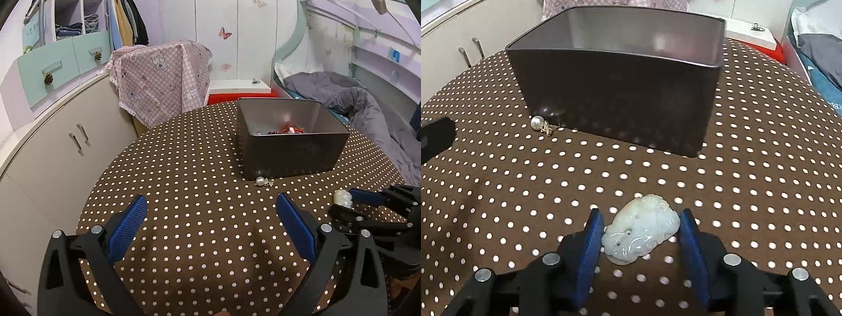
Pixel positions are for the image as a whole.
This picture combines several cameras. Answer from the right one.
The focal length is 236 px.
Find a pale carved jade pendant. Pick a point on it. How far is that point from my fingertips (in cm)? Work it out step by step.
Where the fingertips would meet: pixel (641, 221), depth ≈ 12.9 cm
Pale carved jade pendant: pixel (640, 230), depth ≈ 11.5 cm
Forward = object depth - fingertip depth = 11.5 - 12.9 = -1.4 cm
Right of the fingertips ≈ -0.1 cm
Down from the fingertips ≈ 0.0 cm
Distance = sqrt(forward^2 + right^2 + down^2) = sqrt((-1.4)^2 + (-0.1)^2 + 0.0^2) = 1.4 cm
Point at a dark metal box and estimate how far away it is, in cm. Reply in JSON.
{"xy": [618, 96], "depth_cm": 13.4}
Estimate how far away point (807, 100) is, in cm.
20.0
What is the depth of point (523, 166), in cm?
15.2
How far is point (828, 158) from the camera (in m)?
0.153
